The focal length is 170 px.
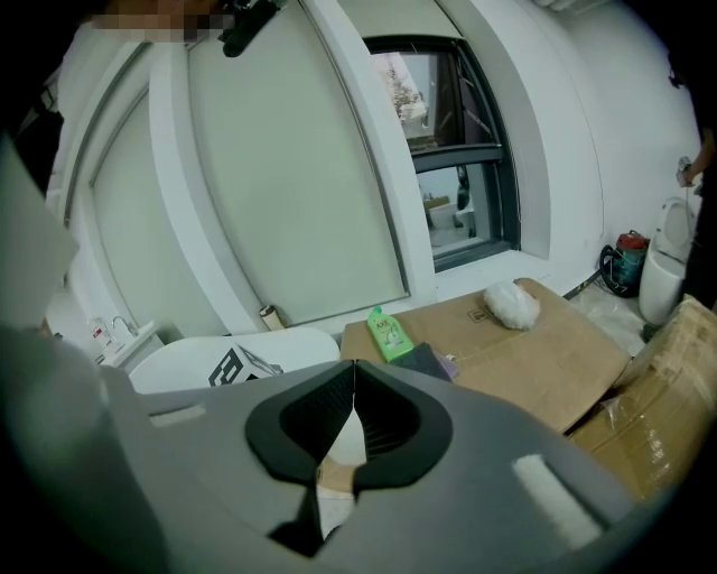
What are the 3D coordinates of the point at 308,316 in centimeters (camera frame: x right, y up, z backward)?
(-27.6, -19.8, -93.0)

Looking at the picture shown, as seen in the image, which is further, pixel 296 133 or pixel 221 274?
pixel 221 274

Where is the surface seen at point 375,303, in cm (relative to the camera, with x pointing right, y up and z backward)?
(9.9, -11.4, -88.9)

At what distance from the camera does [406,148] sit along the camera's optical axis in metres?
0.49

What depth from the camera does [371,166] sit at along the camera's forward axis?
0.64 m

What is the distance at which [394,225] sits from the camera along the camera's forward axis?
67.8 centimetres

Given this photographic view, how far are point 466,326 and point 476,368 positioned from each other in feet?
0.46

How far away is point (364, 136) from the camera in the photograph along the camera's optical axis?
574 millimetres

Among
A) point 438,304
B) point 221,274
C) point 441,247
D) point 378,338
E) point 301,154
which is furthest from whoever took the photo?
point 441,247

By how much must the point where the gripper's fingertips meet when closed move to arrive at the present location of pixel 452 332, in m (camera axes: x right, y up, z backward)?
(0.277, -0.091, -0.328)

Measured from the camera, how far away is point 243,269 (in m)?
0.82

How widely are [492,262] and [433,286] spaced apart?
21.99 inches

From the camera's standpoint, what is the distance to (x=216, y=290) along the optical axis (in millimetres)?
732

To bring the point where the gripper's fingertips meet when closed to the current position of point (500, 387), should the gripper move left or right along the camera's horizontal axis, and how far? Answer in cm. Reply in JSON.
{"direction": "right", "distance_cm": 30.4}

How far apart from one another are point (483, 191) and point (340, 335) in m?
1.42

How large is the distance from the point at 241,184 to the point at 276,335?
0.76 meters

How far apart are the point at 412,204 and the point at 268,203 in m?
0.64

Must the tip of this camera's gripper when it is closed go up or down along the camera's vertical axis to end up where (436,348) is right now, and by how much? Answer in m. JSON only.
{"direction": "down", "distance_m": 0.124}

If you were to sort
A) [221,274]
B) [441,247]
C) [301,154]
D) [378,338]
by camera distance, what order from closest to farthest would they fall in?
[378,338], [301,154], [221,274], [441,247]

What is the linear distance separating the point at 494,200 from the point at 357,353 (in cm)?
134.6

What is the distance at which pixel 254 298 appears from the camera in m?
0.87

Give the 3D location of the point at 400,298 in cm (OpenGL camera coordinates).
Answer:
(22.2, -8.7, -84.9)

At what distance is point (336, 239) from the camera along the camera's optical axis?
76.9cm

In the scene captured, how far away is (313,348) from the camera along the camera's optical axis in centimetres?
61.7

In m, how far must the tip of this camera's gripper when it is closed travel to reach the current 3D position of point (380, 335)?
0.39

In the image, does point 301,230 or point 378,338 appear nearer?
point 378,338
